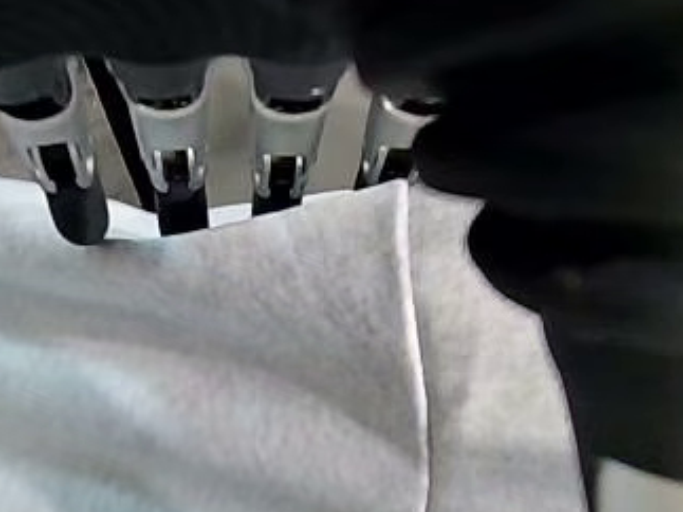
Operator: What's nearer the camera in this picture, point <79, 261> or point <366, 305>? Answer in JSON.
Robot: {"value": "point <366, 305>"}
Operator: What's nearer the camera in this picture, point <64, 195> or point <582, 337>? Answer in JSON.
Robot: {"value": "point <582, 337>"}
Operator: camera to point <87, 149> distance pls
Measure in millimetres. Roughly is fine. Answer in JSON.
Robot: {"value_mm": 152}
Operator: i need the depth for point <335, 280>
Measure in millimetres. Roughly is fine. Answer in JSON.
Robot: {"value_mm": 147}
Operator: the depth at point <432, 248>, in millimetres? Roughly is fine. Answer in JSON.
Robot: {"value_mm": 144}
